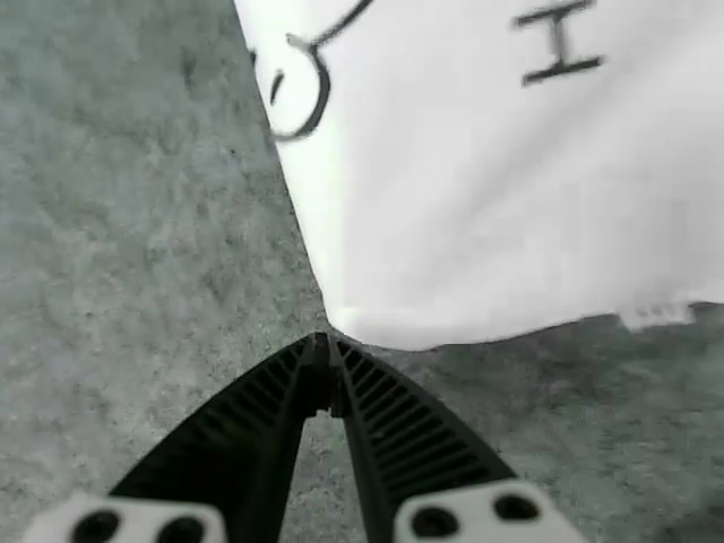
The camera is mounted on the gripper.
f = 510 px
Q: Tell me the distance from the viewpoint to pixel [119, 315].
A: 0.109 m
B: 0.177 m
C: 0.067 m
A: B
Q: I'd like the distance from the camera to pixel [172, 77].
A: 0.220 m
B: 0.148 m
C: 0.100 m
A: B
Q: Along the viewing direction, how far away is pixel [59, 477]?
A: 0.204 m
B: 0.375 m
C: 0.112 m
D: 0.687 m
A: A
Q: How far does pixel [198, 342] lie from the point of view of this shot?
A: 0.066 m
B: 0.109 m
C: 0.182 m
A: C
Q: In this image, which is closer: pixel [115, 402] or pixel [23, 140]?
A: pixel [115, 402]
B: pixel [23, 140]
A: B
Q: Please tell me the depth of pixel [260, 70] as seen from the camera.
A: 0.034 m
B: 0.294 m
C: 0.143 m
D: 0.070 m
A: C
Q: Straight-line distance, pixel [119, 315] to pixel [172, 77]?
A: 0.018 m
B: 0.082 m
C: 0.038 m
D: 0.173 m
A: B
